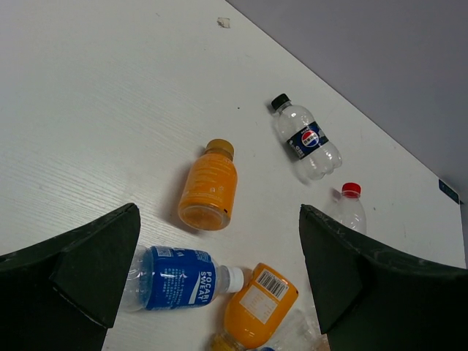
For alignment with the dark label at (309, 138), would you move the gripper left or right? right
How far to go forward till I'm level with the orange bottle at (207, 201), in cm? approximately 9.8cm
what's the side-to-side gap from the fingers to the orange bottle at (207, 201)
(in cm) 1.9cm left
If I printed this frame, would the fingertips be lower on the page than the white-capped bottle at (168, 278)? no
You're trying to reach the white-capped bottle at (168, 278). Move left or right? left
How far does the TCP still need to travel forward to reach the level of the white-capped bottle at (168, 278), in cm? approximately 2.0cm
